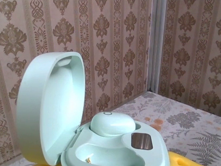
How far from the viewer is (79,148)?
7.8 centimetres

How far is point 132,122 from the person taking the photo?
0.324 ft

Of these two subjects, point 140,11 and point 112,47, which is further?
point 140,11

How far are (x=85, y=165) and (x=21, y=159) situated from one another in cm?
55.1

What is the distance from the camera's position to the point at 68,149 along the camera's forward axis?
0.077 metres

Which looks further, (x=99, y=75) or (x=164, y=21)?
(x=164, y=21)

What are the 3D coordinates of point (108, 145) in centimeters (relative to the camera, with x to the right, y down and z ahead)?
(-0.1, 2.5, 8.3)

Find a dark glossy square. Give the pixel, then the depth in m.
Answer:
(141, 141), 0.086 m

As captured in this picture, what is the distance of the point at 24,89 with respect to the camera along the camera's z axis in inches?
2.38

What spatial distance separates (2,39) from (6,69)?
2.75 inches

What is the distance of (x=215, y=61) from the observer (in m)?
0.750

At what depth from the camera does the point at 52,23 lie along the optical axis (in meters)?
0.555

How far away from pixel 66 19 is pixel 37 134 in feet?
1.851

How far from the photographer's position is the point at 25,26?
507 mm

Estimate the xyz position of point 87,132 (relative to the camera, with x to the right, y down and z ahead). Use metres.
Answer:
(-0.010, 0.022, 0.092)

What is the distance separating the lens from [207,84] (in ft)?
2.612

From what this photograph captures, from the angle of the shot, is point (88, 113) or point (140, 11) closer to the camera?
point (88, 113)

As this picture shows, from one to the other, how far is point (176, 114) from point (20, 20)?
0.565 meters
